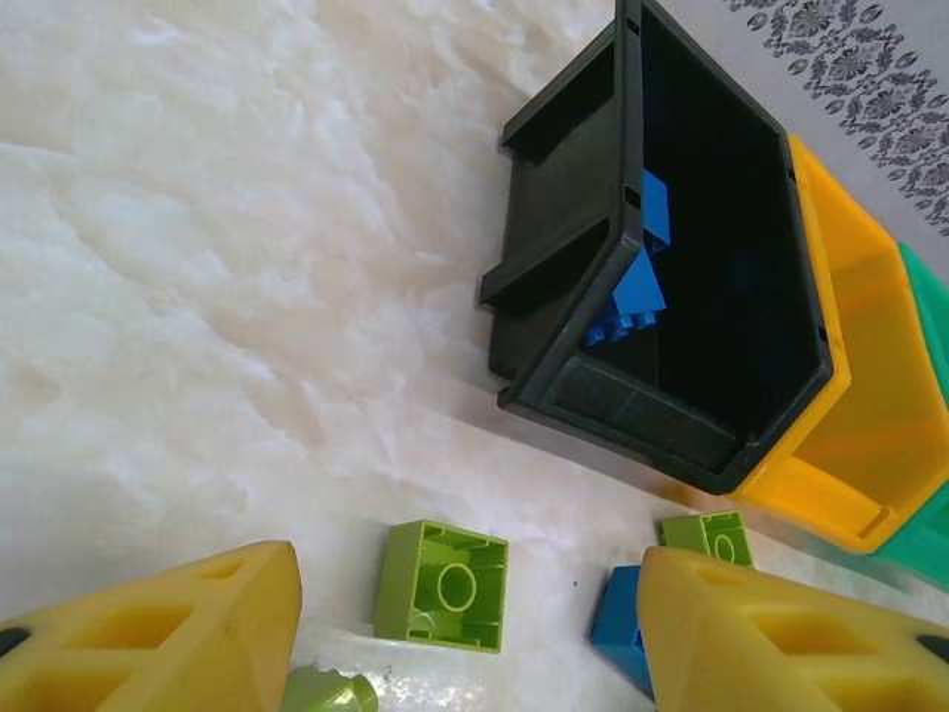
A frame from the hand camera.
The gap between the jaw tips and the orange plastic bin located at (862, 460) is about 305 millimetres.
The left/right gap between the gripper fingers and the black container located at (719, 374) measures 113 millimetres right.
The z-distance from the camera to the black container located at (719, 374) is 262 millimetres.
